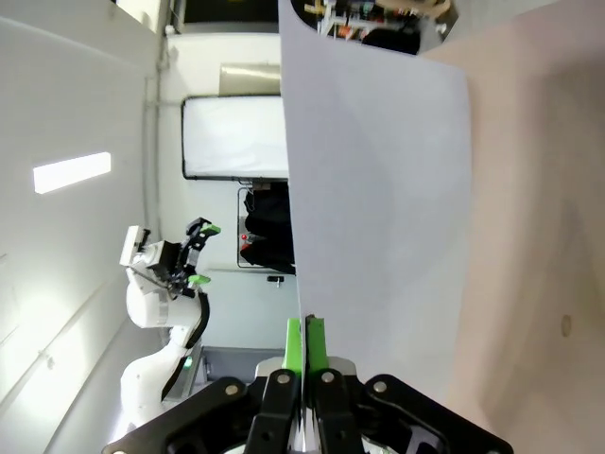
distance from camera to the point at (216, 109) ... 380.6 cm
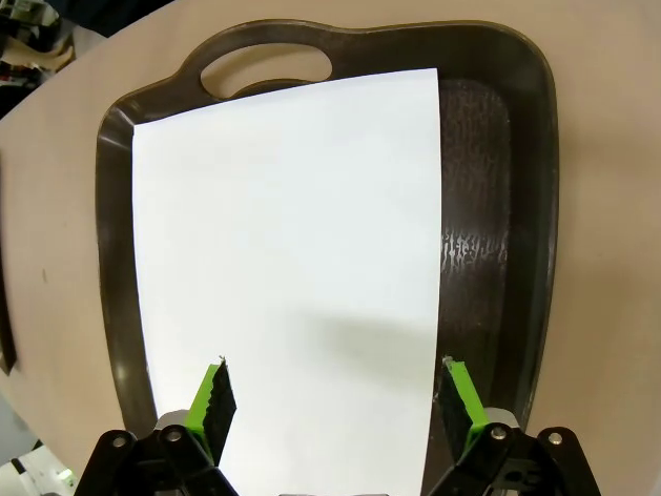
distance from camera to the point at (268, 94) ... 19.5 cm
